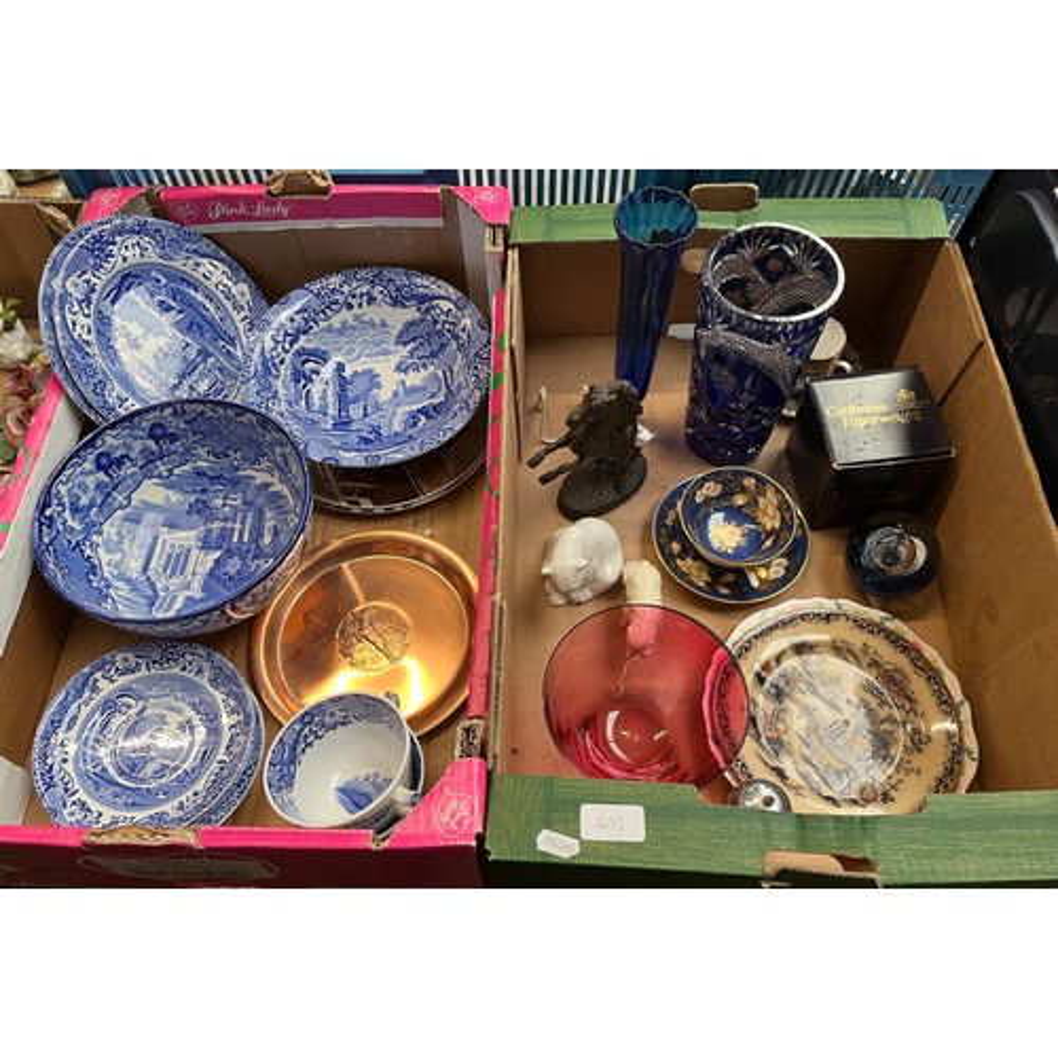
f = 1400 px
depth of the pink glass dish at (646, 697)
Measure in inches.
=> 44.5in
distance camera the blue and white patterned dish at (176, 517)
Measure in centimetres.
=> 121.4cm
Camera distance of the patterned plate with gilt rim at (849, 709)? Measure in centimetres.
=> 115.0cm
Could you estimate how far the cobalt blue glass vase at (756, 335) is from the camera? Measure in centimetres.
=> 111.1cm
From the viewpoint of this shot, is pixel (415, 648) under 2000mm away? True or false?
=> true
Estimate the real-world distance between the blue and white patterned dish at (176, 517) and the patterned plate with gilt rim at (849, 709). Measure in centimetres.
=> 59.2cm
